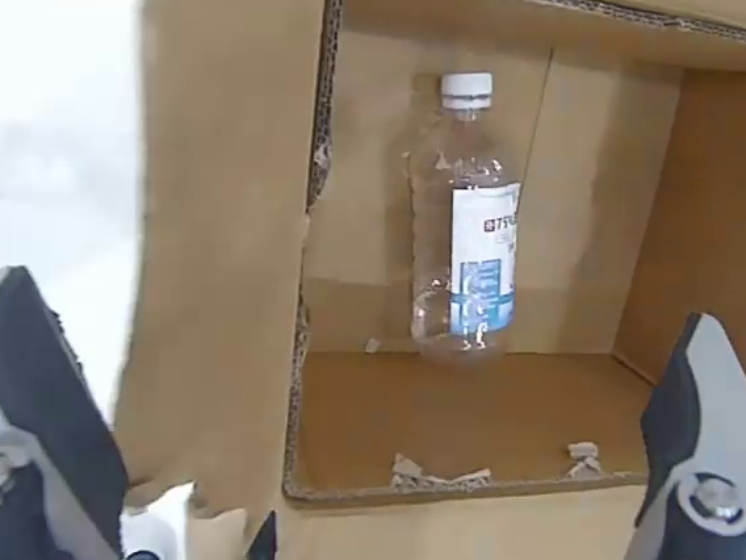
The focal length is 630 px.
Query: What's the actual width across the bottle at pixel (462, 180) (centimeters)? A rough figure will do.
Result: 7 cm
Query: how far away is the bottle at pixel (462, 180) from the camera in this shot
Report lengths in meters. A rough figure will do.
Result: 0.37 m
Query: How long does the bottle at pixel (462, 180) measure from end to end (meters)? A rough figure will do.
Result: 0.18 m
